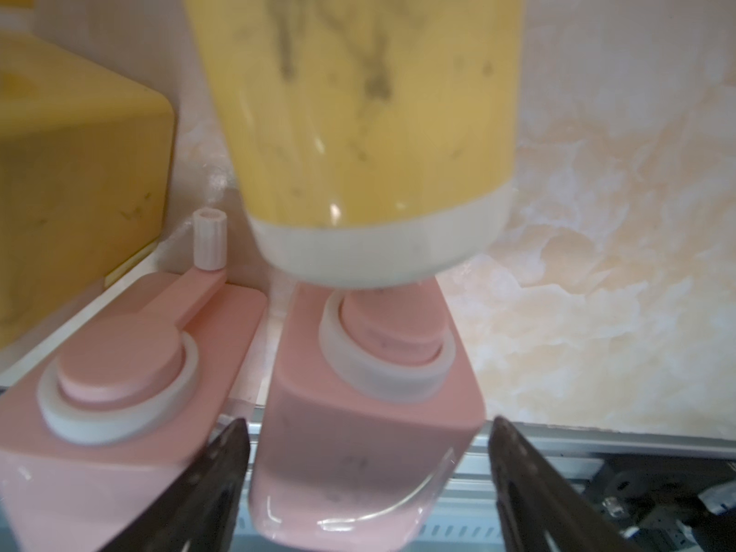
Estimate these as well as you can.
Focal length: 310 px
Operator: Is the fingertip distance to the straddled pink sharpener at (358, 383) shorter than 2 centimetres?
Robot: No
